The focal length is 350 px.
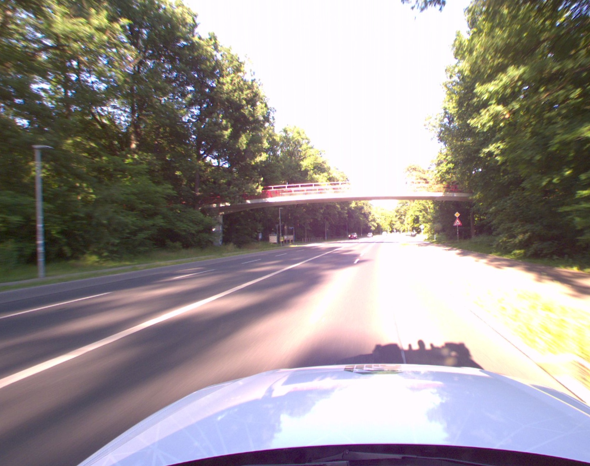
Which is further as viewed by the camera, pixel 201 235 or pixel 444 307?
pixel 201 235

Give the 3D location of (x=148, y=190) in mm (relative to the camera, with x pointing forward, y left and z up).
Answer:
(26229, 9469, 2829)

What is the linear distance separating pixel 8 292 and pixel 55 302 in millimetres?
3135

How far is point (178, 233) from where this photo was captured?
31637 millimetres

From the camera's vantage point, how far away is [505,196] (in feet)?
59.5

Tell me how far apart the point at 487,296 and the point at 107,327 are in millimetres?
7562

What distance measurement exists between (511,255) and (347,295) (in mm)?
13038

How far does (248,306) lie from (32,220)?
1710 cm

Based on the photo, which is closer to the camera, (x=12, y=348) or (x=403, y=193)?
(x=12, y=348)

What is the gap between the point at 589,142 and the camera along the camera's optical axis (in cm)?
905

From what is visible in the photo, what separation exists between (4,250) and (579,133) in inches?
873

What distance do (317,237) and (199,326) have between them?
69.9 meters

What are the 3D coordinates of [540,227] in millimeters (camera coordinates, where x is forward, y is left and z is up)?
(14151, -11320, 268)

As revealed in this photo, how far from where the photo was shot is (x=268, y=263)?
1898 centimetres

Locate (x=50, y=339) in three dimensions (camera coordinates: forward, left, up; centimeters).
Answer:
(612, 352, -157)

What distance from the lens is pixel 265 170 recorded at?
46823 mm

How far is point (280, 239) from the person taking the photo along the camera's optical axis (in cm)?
6375

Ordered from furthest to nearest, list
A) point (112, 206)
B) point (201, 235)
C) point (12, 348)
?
1. point (201, 235)
2. point (112, 206)
3. point (12, 348)

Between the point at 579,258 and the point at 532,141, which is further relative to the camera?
the point at 579,258

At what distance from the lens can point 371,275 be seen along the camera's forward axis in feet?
41.0

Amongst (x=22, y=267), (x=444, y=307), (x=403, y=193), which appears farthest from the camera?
(x=403, y=193)

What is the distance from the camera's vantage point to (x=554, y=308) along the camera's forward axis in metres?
5.41

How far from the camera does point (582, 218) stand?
10755 millimetres
